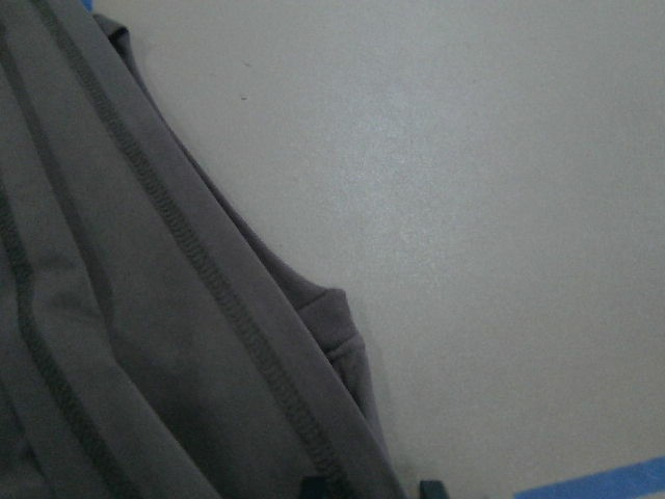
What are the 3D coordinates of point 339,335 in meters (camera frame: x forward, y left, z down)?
(0.174, -0.002, 0.032)

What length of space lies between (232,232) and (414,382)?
3.48 inches

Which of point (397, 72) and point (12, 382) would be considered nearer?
point (12, 382)

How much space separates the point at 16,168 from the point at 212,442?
0.139 metres

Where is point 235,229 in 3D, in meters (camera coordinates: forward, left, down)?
(0.188, 0.038, -0.007)

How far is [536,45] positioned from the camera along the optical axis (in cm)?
25.0

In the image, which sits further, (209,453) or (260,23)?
(260,23)

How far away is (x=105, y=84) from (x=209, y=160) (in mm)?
62

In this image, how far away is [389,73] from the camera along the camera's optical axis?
9.33 inches

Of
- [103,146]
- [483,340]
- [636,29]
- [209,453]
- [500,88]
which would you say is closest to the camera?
[209,453]

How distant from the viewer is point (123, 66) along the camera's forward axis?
225mm

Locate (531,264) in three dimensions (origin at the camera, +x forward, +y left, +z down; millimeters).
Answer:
(196, -80, 7)

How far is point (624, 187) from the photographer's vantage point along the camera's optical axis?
21.4cm

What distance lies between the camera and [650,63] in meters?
0.247

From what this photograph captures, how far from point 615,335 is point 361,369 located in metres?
0.100

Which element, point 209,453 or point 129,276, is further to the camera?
point 129,276

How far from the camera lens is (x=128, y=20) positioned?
0.807 ft

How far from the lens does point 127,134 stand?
210 millimetres

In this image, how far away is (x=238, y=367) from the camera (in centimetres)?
16.7

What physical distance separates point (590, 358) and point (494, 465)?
0.183 ft

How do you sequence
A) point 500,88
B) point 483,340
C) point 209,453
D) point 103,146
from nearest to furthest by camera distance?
point 209,453, point 483,340, point 103,146, point 500,88

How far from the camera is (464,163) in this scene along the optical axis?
216 mm

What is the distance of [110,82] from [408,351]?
0.179m
